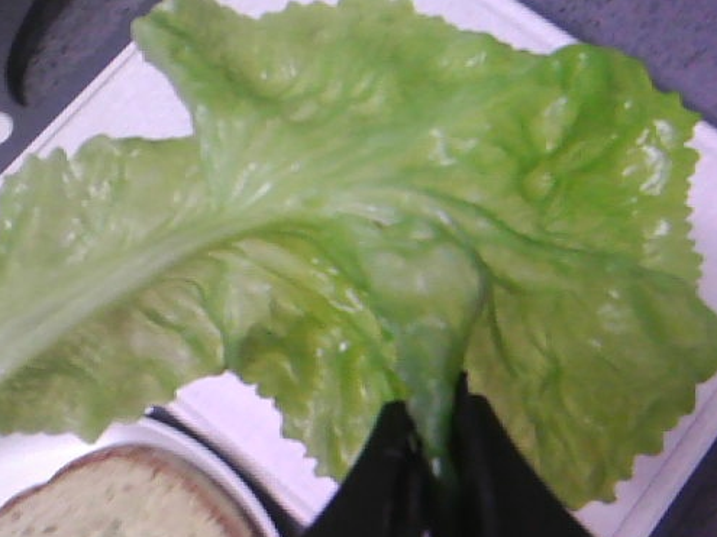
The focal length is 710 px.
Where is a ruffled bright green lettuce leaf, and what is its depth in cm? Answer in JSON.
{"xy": [404, 203], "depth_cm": 12.5}
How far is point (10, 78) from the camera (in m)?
0.323
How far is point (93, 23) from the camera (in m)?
0.334
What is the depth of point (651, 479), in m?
0.275
